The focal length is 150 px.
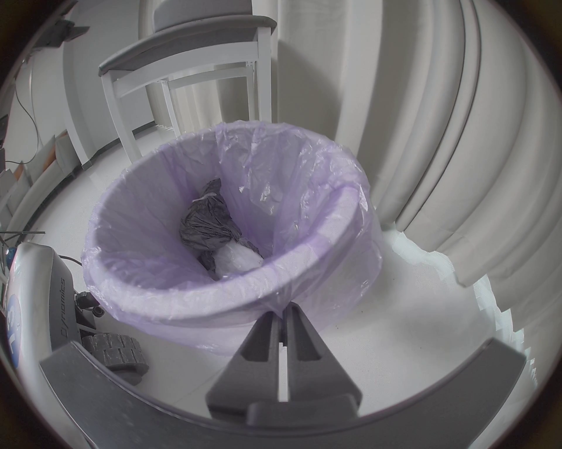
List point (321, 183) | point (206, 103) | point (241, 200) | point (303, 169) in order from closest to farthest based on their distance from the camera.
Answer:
point (321, 183) → point (303, 169) → point (241, 200) → point (206, 103)

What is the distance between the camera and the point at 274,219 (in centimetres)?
22.8

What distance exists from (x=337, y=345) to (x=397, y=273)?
21.6 centimetres

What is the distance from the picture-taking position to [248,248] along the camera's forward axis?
0.789ft

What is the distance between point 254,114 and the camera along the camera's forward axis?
0.548m

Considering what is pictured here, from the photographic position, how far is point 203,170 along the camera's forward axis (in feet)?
0.647

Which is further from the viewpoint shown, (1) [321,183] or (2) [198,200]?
(2) [198,200]

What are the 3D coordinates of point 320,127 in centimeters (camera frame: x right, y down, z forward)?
(11.2, -28.1, 38.1)

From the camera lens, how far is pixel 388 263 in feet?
1.029

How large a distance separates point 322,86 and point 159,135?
175.1 centimetres

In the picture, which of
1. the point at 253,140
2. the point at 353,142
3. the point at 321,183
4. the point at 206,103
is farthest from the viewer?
the point at 206,103

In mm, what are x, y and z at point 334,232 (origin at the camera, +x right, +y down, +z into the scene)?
(24, 3, 67)

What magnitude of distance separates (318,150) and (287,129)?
0.195 feet

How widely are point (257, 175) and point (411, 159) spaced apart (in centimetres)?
29.1

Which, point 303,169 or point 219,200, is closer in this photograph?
point 303,169

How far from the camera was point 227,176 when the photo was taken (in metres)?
0.211

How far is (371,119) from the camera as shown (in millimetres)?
245

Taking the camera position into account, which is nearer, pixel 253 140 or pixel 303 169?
pixel 303 169

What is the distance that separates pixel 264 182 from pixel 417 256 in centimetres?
43.2

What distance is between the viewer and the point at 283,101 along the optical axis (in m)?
0.336

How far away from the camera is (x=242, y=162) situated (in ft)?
0.657

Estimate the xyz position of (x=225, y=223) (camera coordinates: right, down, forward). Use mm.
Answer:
(-87, -4, 234)

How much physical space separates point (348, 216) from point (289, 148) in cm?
13.4
